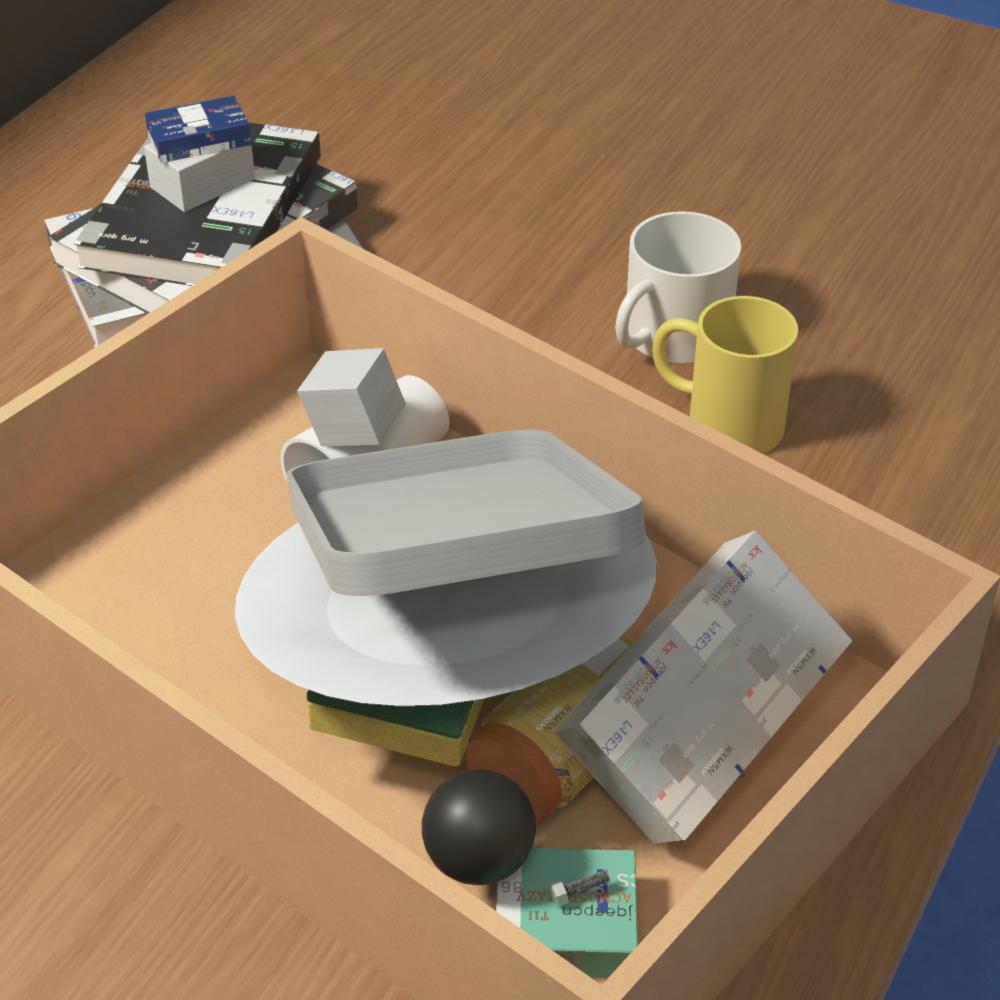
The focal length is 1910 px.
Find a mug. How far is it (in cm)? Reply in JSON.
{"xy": [675, 292], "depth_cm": 147.1}
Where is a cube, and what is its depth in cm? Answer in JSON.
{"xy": [352, 397], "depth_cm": 128.5}
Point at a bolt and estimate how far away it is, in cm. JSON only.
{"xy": [577, 887], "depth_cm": 110.3}
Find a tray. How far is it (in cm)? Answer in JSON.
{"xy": [459, 506], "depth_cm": 118.8}
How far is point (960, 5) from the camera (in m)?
3.402
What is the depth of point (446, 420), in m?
1.398
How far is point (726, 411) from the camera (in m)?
1.408
